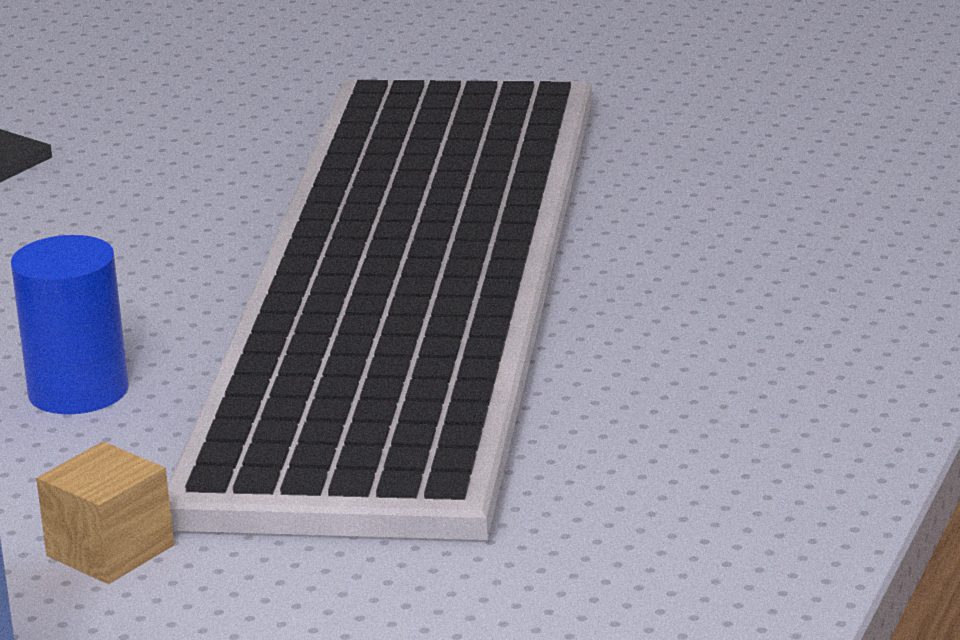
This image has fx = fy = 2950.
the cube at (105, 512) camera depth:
3.7 feet
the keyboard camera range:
4.2 feet
